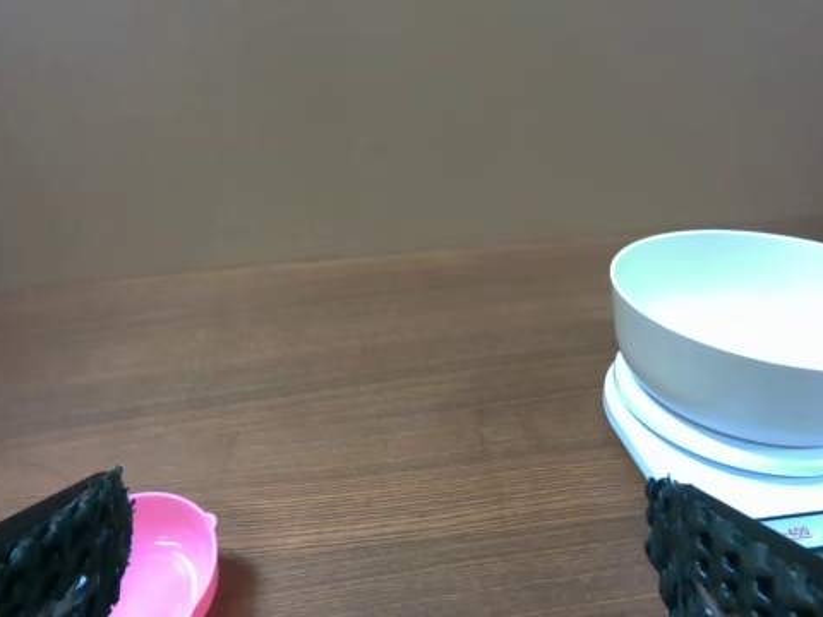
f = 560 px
1. Distance-wise, which is closer to the fingertips: the pink scoop located at column 170, row 576 or the white bowl located at column 784, row 333?
[1] the pink scoop
[2] the white bowl
1
